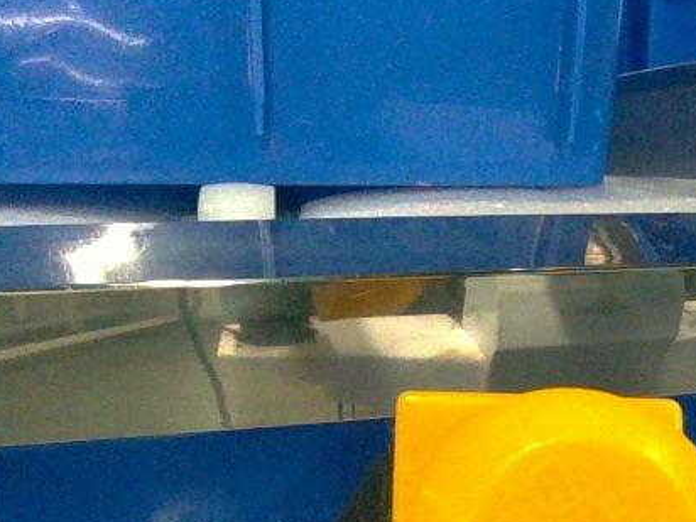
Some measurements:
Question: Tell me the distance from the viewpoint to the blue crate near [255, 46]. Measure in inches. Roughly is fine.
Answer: about 8 inches

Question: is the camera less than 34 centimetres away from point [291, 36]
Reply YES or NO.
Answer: YES

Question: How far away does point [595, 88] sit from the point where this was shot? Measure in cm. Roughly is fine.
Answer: about 23 centimetres

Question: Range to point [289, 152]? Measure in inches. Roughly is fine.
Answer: about 9 inches

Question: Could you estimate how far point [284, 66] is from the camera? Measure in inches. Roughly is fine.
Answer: about 8 inches

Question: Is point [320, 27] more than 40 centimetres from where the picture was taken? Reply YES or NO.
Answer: NO

